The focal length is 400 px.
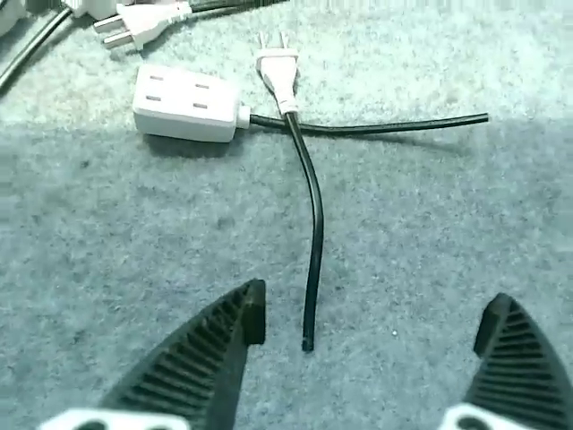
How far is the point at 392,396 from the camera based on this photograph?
18.3cm

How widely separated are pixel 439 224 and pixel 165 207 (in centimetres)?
14.1

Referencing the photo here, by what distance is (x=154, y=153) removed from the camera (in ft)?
0.67

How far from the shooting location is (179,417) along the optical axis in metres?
0.08

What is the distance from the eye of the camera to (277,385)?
0.586 feet

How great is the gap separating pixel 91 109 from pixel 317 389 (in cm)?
17.5

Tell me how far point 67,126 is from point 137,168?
0.04 m

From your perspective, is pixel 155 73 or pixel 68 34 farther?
pixel 68 34

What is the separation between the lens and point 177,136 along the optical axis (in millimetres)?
205

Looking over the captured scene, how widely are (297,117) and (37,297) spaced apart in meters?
0.15

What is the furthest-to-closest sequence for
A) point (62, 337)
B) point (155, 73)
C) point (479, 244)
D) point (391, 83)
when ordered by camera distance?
point (391, 83), point (479, 244), point (155, 73), point (62, 337)

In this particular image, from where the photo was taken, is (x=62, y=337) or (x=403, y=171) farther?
(x=403, y=171)

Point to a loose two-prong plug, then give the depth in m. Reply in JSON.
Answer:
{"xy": [277, 62], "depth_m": 0.228}

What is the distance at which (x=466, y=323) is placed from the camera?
19.9 centimetres

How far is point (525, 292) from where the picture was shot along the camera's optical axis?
20.9 cm

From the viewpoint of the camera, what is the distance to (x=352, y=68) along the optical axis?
239 mm

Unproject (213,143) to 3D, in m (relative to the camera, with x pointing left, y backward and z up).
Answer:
(0.044, -0.211, 0.037)

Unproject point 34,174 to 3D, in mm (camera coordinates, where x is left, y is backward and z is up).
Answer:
(124, -192, 19)
